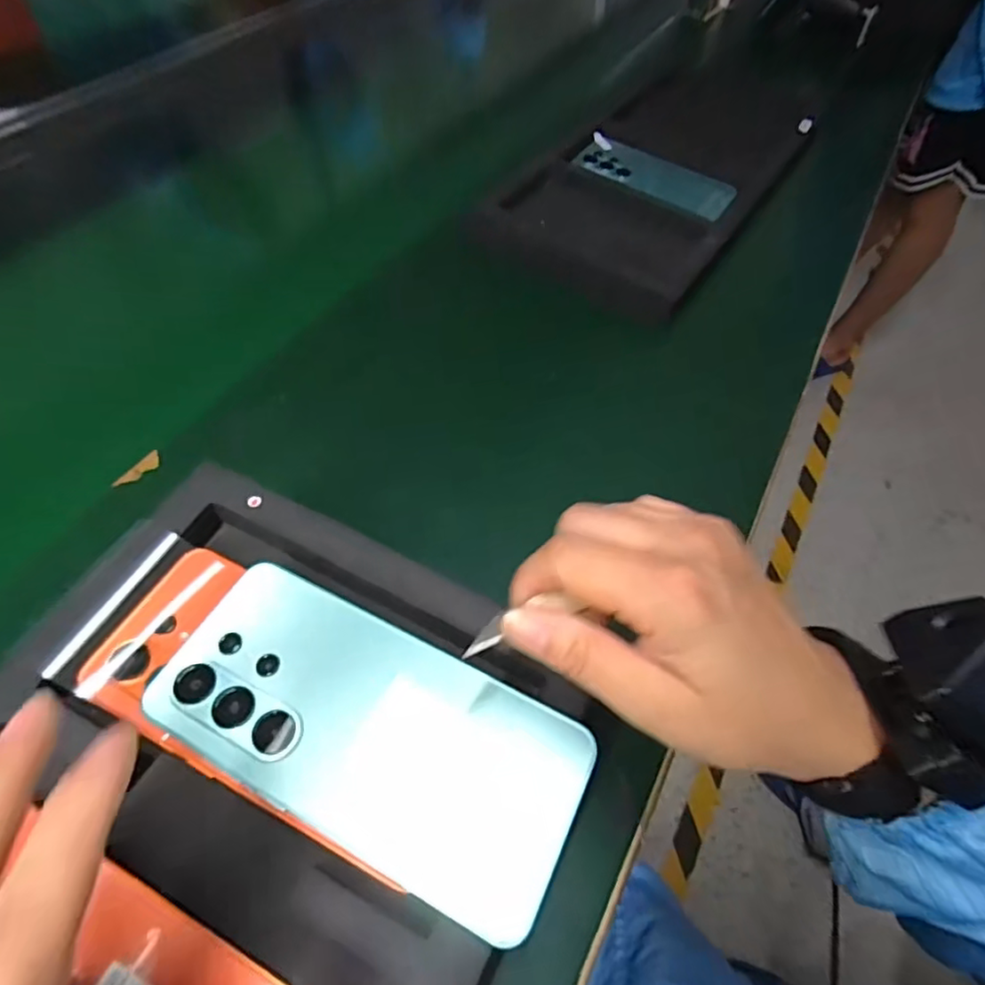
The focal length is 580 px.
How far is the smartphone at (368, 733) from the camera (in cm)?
23.5
